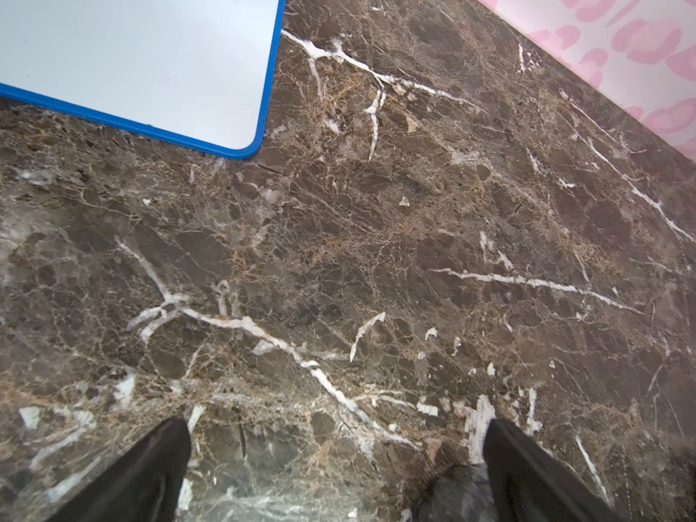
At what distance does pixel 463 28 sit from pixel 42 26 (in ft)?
1.24

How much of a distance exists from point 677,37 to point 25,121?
2.168 feet

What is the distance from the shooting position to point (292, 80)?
9.84 inches

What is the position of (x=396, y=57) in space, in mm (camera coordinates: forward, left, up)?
(302, -46, 183)

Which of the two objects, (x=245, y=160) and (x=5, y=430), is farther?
(x=245, y=160)

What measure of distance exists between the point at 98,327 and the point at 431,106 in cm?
30.9

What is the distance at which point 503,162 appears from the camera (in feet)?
1.07

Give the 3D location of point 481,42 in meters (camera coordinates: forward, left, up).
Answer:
(0.361, -0.151, 0.233)

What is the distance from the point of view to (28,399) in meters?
0.15

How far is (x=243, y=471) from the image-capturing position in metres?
0.18

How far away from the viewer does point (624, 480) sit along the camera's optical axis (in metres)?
0.29

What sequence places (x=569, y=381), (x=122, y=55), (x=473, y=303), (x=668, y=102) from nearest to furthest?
(x=122, y=55) < (x=473, y=303) < (x=569, y=381) < (x=668, y=102)

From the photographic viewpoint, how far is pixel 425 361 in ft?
0.78

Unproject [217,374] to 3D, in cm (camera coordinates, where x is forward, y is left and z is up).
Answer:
(18.2, 7.7, -6.2)

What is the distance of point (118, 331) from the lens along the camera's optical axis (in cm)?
16.8

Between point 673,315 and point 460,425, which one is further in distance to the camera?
point 673,315

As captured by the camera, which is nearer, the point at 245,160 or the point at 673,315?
the point at 245,160

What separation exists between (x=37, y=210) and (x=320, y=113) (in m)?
0.19

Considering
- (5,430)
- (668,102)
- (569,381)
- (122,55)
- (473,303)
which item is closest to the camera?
(5,430)

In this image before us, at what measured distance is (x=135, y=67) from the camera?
200 millimetres

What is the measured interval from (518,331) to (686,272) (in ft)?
1.03

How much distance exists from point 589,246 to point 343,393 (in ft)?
1.03

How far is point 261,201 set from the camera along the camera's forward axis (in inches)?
8.54
